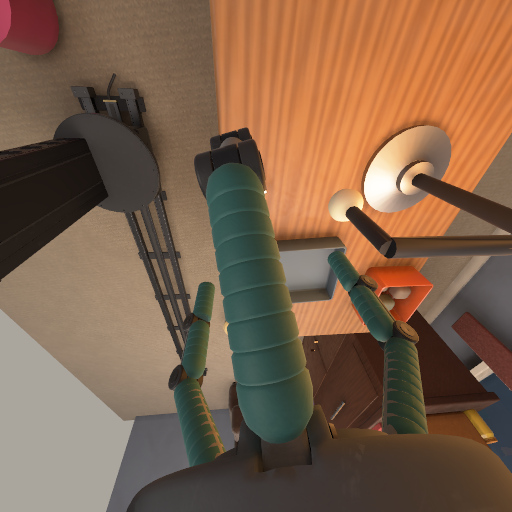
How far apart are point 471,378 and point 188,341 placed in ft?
5.548

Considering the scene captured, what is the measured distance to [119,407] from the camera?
10.569ft

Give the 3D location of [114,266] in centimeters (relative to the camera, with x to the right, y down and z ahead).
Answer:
(-109.4, 8.1, 160.8)

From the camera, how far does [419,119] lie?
423mm

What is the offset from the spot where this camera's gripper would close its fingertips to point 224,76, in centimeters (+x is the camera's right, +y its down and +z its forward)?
(-5.9, -29.7, 18.4)

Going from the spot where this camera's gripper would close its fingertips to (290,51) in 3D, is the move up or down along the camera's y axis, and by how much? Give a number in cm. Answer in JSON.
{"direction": "up", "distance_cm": 32.9}

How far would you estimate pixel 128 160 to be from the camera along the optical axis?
3.124ft

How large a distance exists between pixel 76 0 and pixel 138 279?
1513 mm

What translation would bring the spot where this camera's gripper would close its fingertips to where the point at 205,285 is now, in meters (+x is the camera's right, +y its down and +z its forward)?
(-0.051, 0.040, 0.017)

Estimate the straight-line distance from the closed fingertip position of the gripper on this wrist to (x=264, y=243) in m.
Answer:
0.129

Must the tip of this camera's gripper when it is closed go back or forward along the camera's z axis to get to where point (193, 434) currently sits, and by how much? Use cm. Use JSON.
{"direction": "back", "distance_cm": 7.7}

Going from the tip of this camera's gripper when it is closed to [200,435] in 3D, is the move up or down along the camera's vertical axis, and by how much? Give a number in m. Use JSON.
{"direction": "down", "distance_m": 0.096}

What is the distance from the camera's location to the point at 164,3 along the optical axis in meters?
0.844

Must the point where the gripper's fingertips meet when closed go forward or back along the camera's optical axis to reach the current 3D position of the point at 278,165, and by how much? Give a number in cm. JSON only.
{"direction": "forward", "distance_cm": 27.9}

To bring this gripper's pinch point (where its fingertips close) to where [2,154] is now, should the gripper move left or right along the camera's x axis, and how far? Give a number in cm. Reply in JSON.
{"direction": "left", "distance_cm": 76.2}

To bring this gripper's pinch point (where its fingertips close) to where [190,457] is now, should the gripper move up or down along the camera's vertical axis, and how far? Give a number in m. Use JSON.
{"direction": "down", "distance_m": 0.101}

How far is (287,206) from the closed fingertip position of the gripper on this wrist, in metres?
0.364

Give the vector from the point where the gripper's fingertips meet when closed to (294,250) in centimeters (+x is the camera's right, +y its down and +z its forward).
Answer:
(9.4, -0.1, 35.5)

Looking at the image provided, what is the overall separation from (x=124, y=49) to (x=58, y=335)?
2461mm

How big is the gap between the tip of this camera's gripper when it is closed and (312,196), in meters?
0.378
